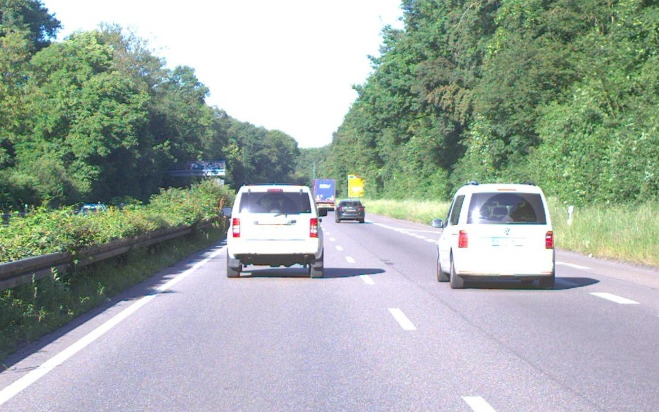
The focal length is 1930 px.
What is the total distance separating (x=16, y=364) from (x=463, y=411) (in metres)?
4.93

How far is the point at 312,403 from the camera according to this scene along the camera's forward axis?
571 inches

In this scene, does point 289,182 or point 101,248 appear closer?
point 101,248

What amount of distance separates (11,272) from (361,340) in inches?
151

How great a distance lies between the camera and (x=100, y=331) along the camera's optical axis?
21805 mm

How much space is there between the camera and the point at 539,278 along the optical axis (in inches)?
1261

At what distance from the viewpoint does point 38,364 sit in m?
17.4

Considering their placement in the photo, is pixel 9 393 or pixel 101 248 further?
pixel 101 248

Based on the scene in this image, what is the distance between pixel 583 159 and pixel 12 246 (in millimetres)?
50955

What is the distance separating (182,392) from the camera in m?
15.1

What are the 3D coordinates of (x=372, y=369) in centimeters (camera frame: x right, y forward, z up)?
(39, 1750, -147)

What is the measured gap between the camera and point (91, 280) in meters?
27.7

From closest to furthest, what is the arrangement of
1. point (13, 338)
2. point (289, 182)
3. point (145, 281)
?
point (13, 338), point (145, 281), point (289, 182)

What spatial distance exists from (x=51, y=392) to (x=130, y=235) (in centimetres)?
1844

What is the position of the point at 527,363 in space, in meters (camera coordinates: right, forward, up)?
(1.88, 18.39, -1.48)

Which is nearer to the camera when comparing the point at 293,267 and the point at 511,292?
the point at 511,292

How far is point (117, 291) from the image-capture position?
26844 mm

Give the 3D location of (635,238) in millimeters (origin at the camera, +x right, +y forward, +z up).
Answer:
(7845, 49736, -820)

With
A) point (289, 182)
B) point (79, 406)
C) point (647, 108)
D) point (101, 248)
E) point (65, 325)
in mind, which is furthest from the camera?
point (647, 108)

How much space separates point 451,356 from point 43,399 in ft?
18.5

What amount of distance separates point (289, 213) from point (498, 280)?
4737 millimetres

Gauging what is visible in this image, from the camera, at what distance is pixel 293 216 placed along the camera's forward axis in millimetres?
35079

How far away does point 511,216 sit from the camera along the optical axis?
31556 mm
